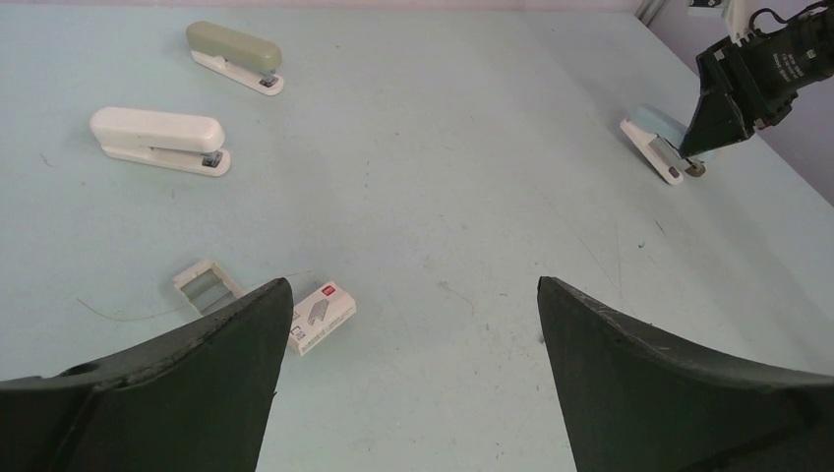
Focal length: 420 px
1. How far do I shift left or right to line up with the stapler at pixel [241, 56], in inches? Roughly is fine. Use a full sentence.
Laterally, the stapler at pixel [241, 56] lies away from the gripper tips by 7 in left.
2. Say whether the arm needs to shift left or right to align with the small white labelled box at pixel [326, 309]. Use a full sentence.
With the gripper as reference, the small white labelled box at pixel [326, 309] sits to the left.
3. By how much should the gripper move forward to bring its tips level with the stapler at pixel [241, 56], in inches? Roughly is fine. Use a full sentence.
Only counting the approach direction, the stapler at pixel [241, 56] is forward of the fingertip plane by 13 in.
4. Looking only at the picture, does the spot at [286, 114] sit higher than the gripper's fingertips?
Yes.
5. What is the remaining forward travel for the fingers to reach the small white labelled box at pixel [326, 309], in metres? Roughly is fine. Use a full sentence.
Projected onto the approach axis, the distance from the fingertips to the small white labelled box at pixel [326, 309] comes to 0.08 m.
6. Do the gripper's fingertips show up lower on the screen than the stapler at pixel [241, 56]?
Yes.
